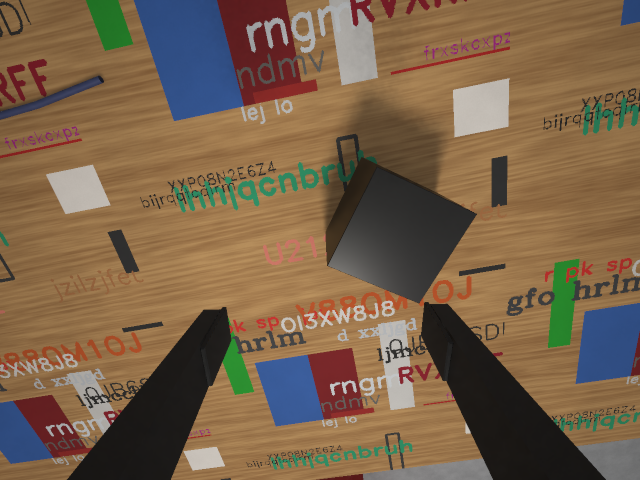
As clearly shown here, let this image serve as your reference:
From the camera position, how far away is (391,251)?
0.514 ft

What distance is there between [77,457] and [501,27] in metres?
0.488

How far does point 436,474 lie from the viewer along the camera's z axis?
136.1 centimetres

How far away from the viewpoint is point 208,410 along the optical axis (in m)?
0.270

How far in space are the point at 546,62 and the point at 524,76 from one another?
13mm

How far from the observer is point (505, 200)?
0.205 meters

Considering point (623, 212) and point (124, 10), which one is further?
point (623, 212)

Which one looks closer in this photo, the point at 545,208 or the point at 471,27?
the point at 471,27

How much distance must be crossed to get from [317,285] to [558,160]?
18.2 centimetres

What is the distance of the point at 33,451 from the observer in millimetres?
288

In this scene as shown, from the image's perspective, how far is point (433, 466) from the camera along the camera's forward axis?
1343mm

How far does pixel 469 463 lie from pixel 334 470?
56.85 inches

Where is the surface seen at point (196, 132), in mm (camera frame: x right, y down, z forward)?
(-78, -68, 190)

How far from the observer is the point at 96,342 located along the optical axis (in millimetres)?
245

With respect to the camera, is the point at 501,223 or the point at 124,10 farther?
the point at 501,223

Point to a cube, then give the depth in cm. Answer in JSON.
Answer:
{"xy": [393, 231], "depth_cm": 15.3}

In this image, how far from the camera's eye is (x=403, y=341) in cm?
24.5

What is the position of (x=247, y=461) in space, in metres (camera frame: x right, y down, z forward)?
(-0.071, 0.216, 0.293)
